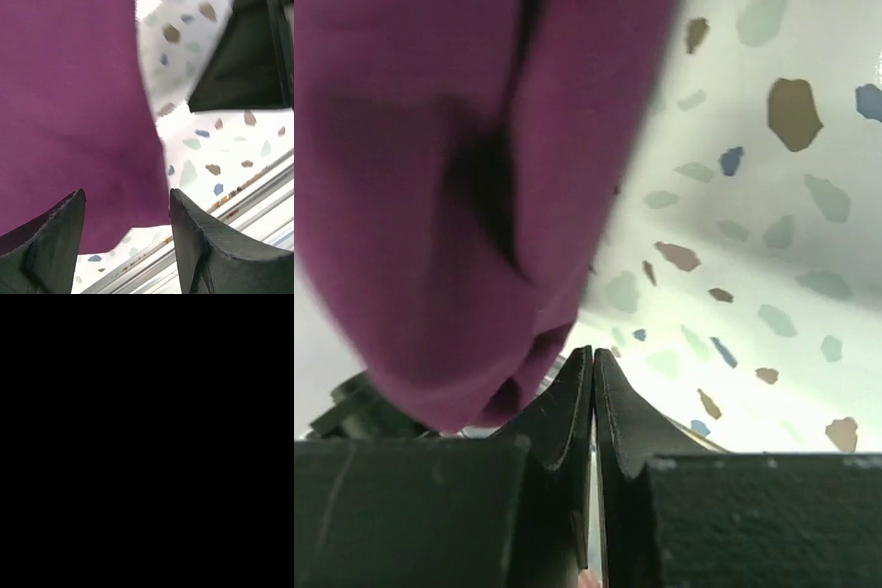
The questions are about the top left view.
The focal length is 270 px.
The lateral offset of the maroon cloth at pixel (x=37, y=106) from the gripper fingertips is 9.3 cm to the left.
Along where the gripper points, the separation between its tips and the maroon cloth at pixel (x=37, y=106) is 12.0 cm.
